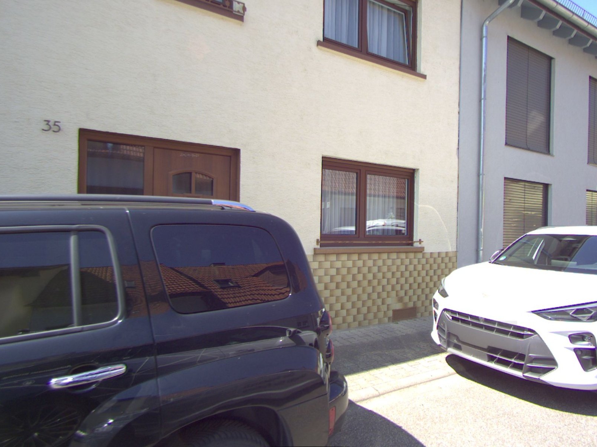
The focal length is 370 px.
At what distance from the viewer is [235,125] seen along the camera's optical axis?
186 inches

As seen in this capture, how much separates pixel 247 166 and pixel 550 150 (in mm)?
7628

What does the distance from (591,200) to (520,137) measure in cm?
371

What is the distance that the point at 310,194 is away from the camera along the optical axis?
5.25 m

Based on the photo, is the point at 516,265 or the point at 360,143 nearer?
the point at 516,265

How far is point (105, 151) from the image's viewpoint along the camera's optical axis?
165 inches

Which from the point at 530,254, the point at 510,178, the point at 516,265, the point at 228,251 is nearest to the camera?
the point at 228,251

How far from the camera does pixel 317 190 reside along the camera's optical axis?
17.4 feet

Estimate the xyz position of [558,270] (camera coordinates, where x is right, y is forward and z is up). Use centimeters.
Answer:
(272, 374, -48)

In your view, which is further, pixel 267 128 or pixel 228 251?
pixel 267 128

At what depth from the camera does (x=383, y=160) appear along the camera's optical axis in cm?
592

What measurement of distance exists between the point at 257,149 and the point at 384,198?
2.85 metres

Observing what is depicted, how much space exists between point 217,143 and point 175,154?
53 centimetres

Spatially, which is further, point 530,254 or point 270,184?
point 530,254

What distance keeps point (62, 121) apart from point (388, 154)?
441cm

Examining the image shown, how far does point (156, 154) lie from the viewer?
4.37 m

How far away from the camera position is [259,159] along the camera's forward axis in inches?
192

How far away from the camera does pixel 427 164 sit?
21.0ft

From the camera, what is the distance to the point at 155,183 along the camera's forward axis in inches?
173

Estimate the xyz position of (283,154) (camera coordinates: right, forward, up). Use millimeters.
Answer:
(-202, 5012, 908)

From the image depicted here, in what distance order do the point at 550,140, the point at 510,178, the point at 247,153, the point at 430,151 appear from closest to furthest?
the point at 247,153
the point at 430,151
the point at 510,178
the point at 550,140

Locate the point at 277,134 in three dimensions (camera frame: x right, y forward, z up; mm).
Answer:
(-290, 4999, 1163)

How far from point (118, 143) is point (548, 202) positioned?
9.03 metres
